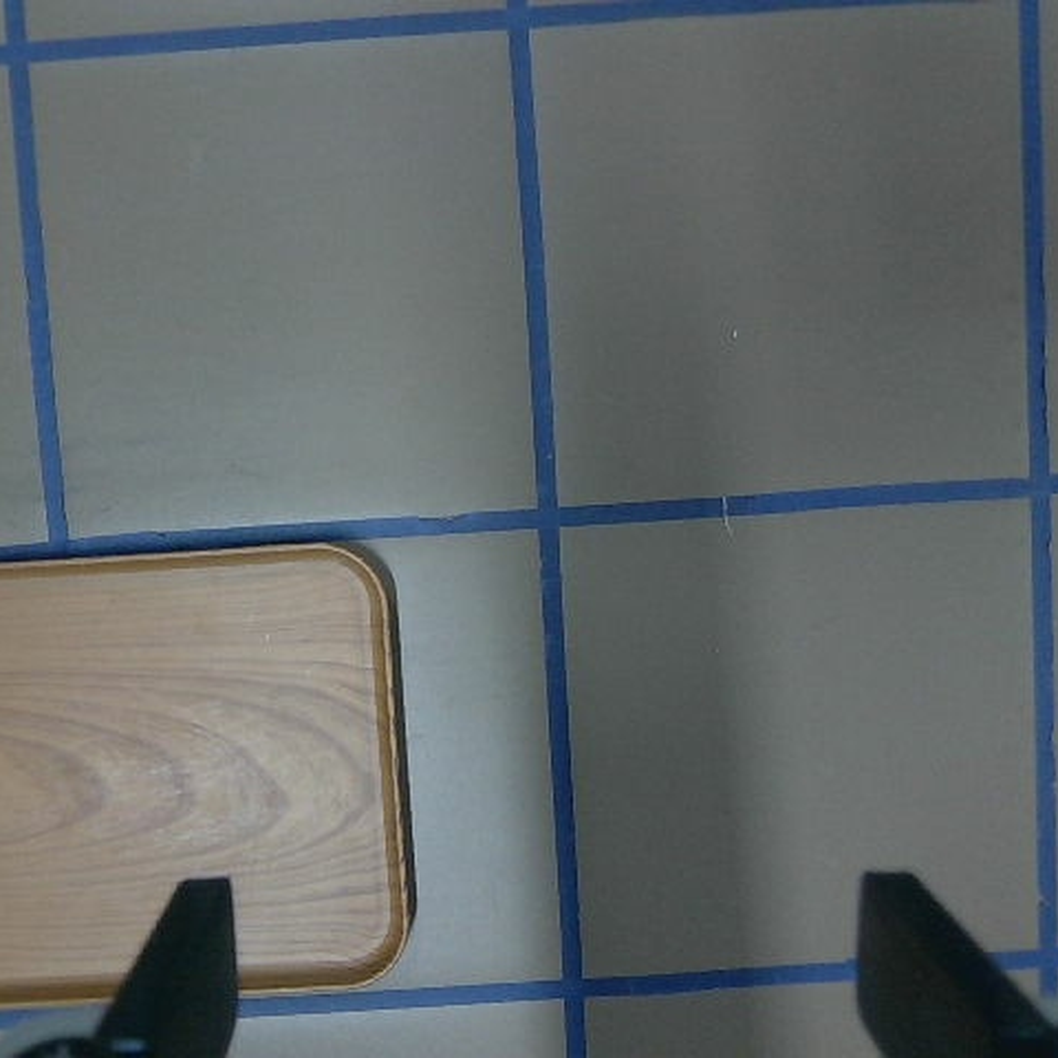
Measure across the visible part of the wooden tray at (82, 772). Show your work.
Actual span ≈ 22.2 cm
Opposite edges: (76, 561), (104, 994)
Apparent span = sqrt((104 - 76)^2 + (994 - 561)^2) = 434 px
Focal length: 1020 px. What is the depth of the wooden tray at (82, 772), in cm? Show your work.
Depth = focal length * actual span / apparent span = 1020 * 22.2 / 434 = 52.2 cm
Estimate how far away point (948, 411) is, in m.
0.500
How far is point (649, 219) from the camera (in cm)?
49.6
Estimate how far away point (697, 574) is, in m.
0.506
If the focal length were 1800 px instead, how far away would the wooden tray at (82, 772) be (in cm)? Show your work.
Depth = focal length * actual span / apparent span = 1800 * 22.2 / 434 = 92.1 cm
